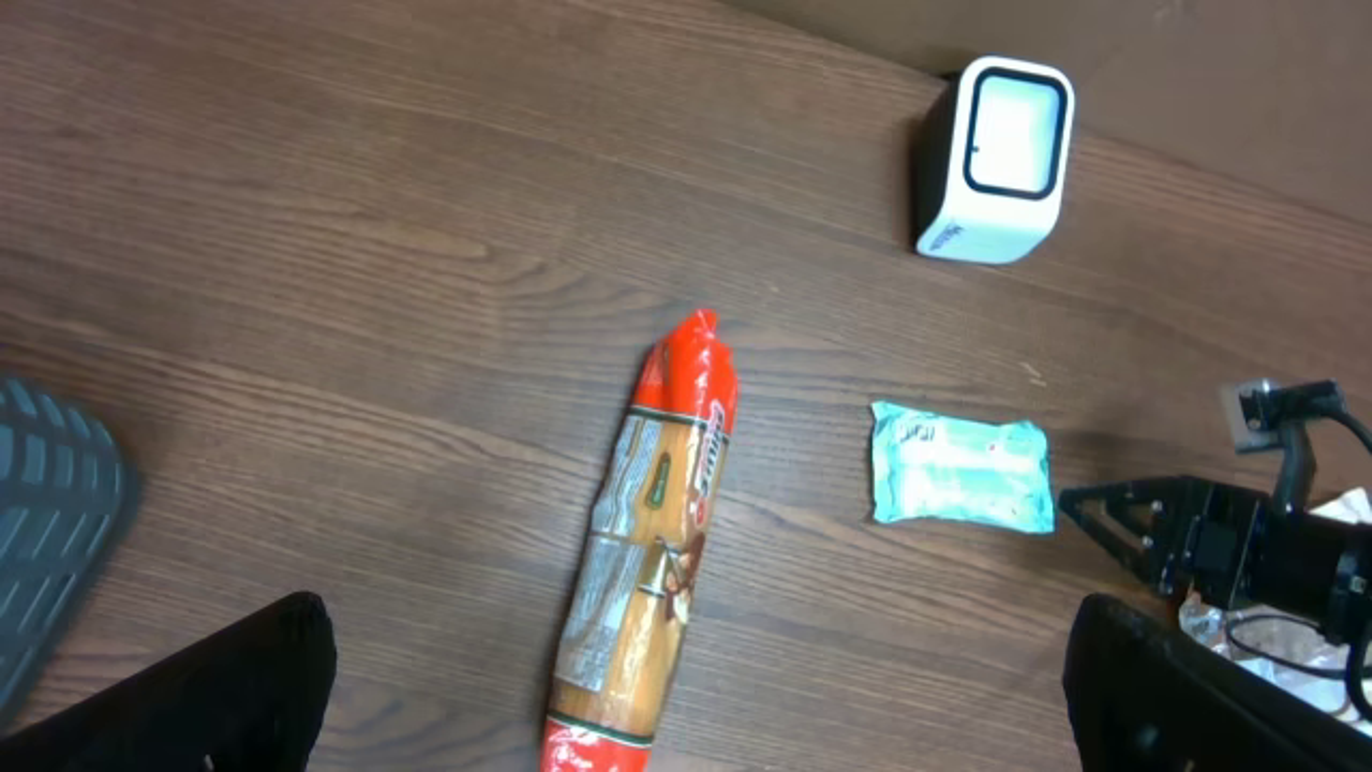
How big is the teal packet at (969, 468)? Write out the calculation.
True size ≈ 12.5 cm
Endpoints: (873, 461), (1046, 474)
Size in the image = sqrt((1046 - 873)^2 + (474 - 461)^2) = 173 px
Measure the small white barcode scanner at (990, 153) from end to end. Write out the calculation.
True size ≈ 13.8 cm
Endpoints: (976, 260), (1004, 59)
Size in the image = sqrt((1004 - 976)^2 + (260 - 59)^2) = 203 px
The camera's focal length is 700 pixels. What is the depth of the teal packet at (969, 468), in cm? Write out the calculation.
Depth = focal length * true size / size in the image = 700 * 12.5 / 173 = 50.6 cm
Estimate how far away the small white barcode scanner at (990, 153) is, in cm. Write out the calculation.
Depth = focal length * true size / size in the image = 700 * 13.8 / 203 = 47.6 cm
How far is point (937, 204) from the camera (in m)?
0.49
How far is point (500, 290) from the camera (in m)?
0.46
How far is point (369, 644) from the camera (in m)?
0.40
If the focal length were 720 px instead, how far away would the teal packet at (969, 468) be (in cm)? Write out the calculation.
Depth = focal length * true size / size in the image = 720 * 12.5 / 173 = 52.0 cm
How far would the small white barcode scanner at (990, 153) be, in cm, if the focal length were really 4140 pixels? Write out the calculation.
Depth = focal length * true size / size in the image = 4140 * 13.8 / 203 = 281.4 cm
